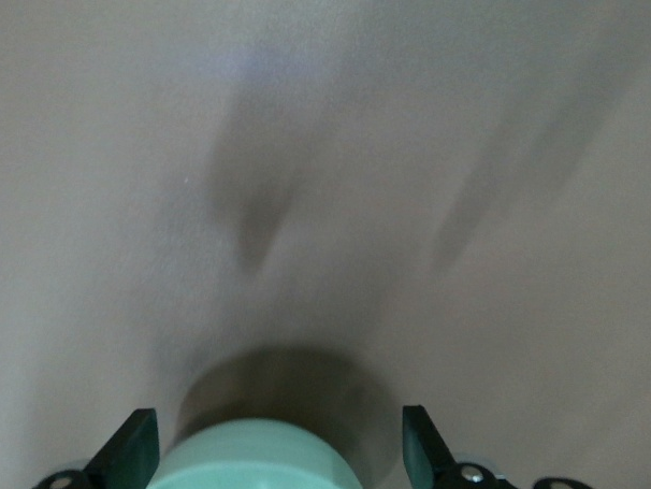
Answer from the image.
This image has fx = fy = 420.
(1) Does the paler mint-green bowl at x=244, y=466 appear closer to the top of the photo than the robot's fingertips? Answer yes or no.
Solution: no
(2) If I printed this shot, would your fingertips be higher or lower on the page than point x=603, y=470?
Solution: higher
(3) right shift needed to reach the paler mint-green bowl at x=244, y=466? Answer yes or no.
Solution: no
